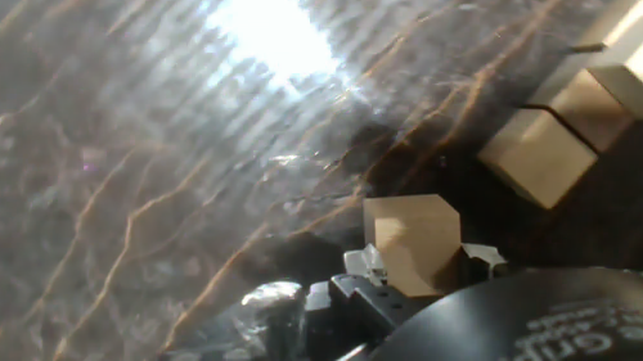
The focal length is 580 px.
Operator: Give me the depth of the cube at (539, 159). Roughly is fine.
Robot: The depth is 24 cm.
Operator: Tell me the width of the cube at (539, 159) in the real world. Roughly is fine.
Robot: Somewhere near 4 cm.
